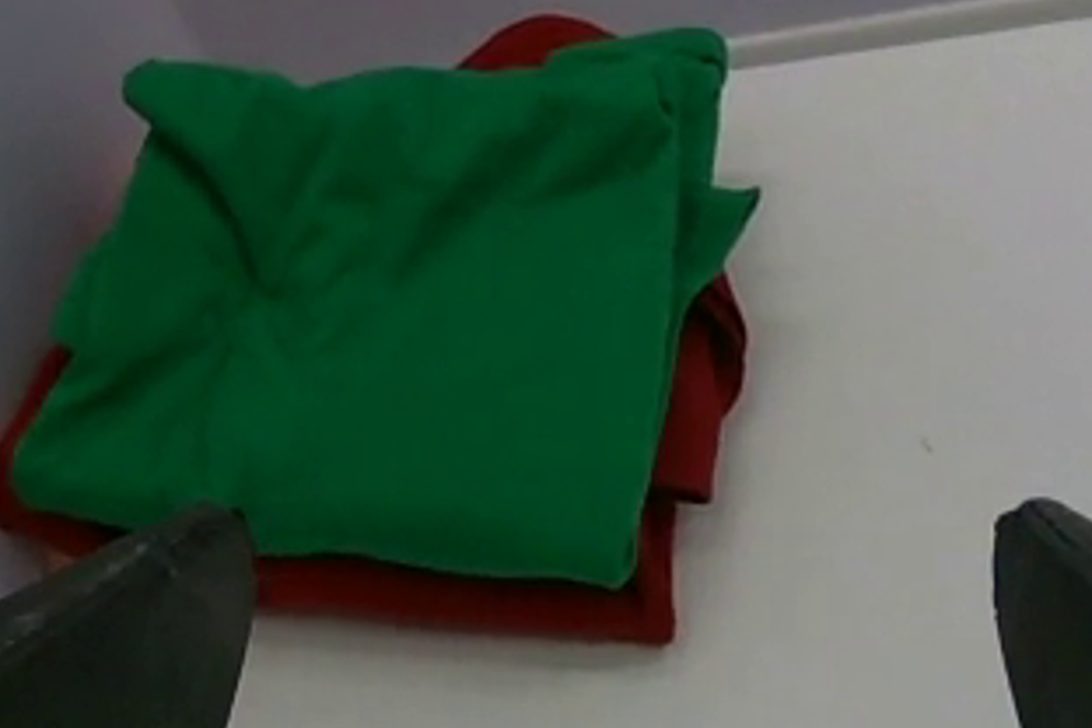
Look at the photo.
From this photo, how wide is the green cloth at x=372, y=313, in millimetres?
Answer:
197mm
